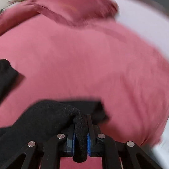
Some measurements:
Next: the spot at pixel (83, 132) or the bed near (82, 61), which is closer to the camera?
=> the spot at pixel (83, 132)
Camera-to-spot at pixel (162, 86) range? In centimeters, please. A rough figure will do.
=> roughly 27 cm
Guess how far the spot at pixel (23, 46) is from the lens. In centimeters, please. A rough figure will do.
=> roughly 36 cm
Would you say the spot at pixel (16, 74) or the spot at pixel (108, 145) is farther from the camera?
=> the spot at pixel (16, 74)
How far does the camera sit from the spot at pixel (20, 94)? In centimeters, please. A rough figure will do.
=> roughly 23 cm
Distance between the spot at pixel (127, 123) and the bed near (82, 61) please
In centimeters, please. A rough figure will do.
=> roughly 23 cm
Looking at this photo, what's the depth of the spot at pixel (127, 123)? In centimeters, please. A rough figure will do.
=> roughly 21 cm
